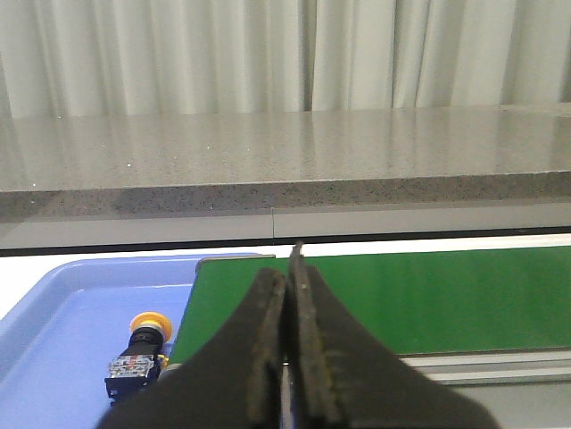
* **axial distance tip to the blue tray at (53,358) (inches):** 9.2
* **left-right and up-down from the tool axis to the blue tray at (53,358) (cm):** left by 20.8, then down by 20.8
